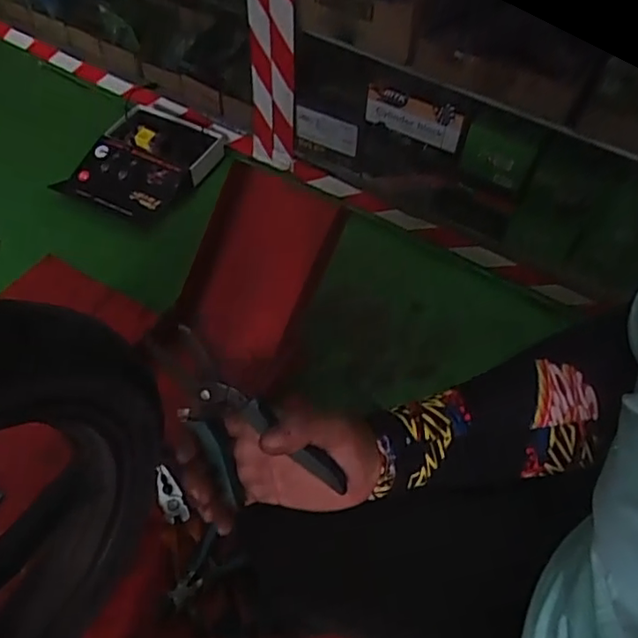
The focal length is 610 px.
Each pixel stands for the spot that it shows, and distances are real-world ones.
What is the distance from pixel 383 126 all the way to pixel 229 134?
0.382 meters

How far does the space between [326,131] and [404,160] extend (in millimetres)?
173

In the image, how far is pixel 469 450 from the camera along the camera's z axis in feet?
1.516

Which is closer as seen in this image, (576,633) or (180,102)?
(576,633)

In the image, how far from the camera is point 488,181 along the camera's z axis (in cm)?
103.3

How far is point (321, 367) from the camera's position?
102.8 centimetres

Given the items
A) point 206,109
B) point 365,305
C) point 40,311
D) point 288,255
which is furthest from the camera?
point 206,109

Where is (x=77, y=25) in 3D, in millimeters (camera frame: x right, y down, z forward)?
(-527, -640, 1318)

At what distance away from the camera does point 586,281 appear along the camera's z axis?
103.0cm

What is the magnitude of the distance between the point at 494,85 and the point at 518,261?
12.75 inches

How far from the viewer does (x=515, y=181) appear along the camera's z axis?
1.005 m

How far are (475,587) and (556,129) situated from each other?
2.181ft

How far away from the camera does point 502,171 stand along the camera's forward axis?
1001 millimetres

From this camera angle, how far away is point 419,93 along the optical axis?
1030 mm

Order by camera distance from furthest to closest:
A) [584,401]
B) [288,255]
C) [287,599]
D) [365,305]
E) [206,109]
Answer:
[206,109] > [365,305] > [288,255] > [287,599] > [584,401]

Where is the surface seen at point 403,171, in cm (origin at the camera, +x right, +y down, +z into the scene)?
(15.5, -27.2, 111.5)

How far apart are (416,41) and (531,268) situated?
1.433 ft

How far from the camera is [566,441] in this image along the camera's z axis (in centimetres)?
46.9

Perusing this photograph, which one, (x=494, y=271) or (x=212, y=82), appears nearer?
(x=494, y=271)

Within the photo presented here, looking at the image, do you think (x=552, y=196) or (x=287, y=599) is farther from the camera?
(x=552, y=196)

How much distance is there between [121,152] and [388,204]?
55.5cm

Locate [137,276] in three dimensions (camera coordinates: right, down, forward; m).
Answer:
(-0.407, -0.095, 1.353)

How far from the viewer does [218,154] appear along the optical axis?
1283 mm
